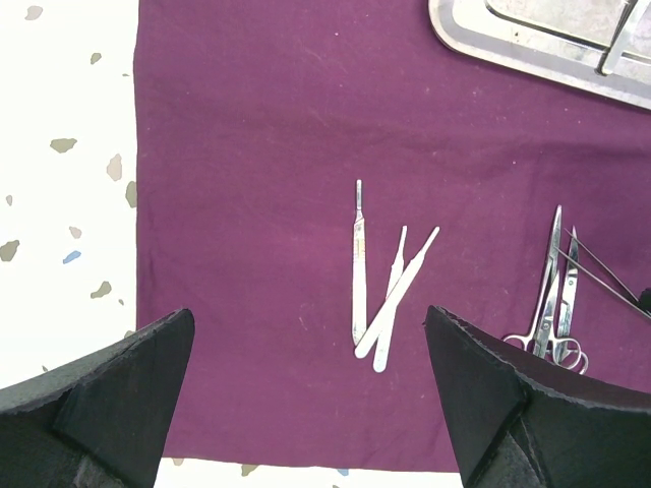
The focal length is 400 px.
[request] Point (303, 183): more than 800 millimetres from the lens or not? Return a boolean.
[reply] False
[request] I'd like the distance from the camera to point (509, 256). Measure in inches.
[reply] 12.8 inches
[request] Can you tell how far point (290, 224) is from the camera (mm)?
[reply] 308 millimetres
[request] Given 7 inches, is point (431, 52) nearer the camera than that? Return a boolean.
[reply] False
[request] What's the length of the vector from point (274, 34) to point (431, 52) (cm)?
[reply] 11.8 centimetres
